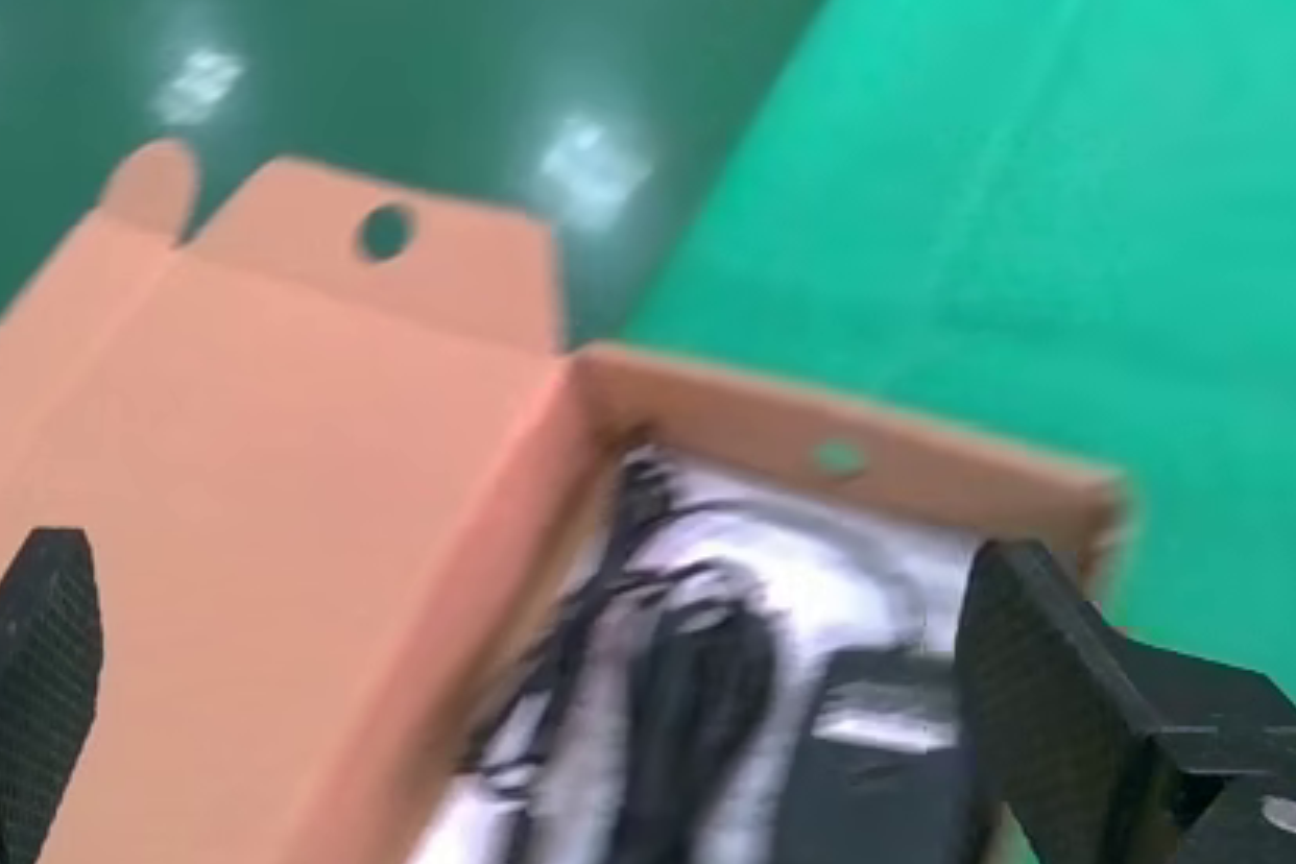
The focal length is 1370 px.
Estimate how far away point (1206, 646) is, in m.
0.377
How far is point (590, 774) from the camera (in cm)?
41.3
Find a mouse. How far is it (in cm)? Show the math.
Pixel: (878, 821)
Opposite edges: (784, 788), (983, 854)
Apparent size = √((983 - 784)² + (854 - 788)²) = 210 px
True size ≈ 5.1 cm
Depth = focal length · true size / apparent size = 1370 · 5.1 / 210 = 33.3 cm
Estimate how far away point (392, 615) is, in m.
0.415
